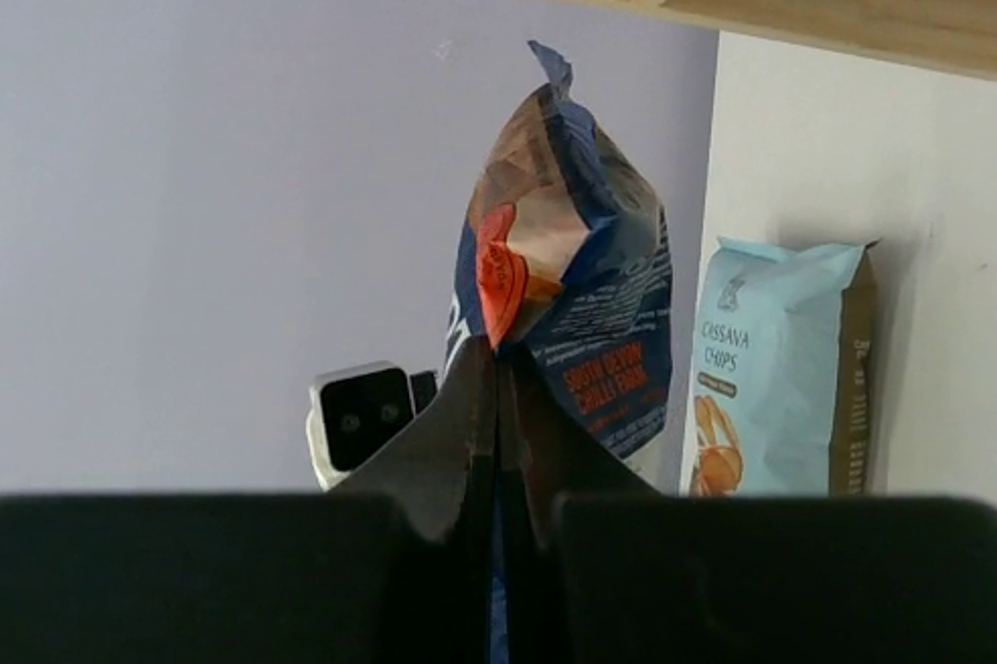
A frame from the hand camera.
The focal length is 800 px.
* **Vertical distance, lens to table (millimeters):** 316
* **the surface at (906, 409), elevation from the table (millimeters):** 0
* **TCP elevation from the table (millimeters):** 291
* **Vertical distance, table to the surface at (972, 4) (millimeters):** 31
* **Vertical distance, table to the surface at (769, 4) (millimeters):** 143
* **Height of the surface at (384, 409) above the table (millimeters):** 303
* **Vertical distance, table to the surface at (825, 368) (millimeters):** 46
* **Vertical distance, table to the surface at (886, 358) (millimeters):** 0
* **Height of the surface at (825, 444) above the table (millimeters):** 38
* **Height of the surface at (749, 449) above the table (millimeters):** 74
